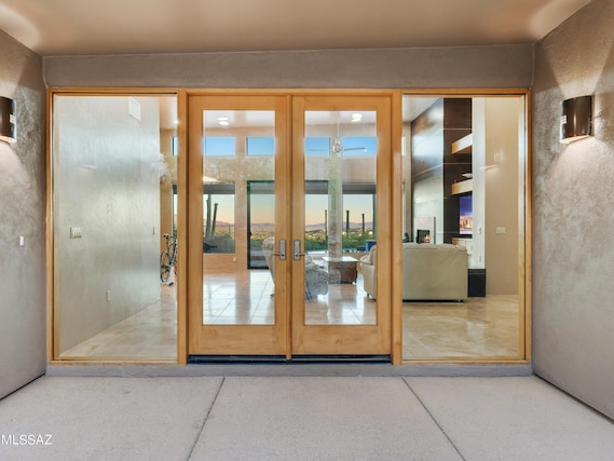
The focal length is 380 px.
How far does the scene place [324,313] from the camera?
3418 mm

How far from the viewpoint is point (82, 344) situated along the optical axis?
394 cm

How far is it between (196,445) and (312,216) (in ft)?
6.49

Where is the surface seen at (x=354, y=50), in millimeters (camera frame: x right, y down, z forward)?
(412, -1565, 3264)

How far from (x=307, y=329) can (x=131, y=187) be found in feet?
11.3

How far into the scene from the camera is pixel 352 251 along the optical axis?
138 inches

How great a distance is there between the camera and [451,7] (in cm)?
265

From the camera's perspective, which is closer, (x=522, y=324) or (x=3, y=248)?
(x=3, y=248)

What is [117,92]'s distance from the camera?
131 inches

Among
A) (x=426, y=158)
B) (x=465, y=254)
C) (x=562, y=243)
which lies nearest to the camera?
(x=562, y=243)

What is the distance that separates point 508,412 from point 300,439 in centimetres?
149

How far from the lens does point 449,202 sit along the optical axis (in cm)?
822

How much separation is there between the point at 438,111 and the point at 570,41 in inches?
227

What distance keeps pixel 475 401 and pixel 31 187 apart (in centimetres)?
392

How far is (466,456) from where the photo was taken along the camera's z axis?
7.04ft

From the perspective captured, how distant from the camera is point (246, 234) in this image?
11.3 feet

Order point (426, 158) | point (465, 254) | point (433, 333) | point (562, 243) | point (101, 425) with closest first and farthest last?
point (101, 425) → point (562, 243) → point (433, 333) → point (465, 254) → point (426, 158)

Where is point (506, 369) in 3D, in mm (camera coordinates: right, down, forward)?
(1729, 1206, 3272)

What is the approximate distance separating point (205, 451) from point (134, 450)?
0.42m

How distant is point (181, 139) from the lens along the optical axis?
331 centimetres

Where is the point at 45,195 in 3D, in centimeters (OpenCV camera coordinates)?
(-229, -30, 326)

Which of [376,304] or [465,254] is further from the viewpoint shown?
[465,254]

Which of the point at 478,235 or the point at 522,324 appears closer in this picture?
the point at 522,324
